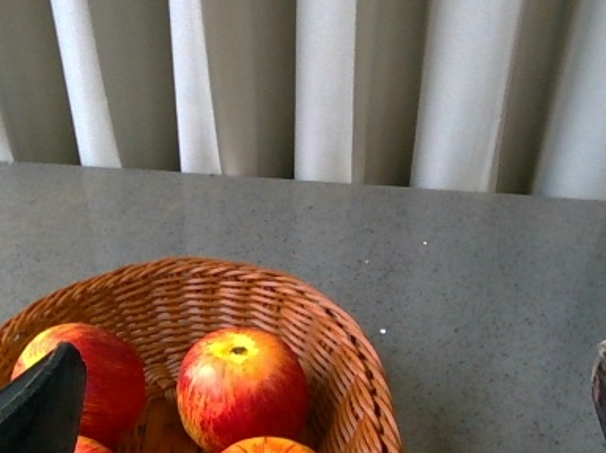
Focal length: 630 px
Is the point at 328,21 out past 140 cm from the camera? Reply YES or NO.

NO

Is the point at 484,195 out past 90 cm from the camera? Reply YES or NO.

NO

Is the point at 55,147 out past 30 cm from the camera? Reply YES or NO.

YES

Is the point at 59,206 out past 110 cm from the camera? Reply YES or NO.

NO

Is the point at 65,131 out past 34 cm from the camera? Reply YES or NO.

YES

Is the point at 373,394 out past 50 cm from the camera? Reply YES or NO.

NO

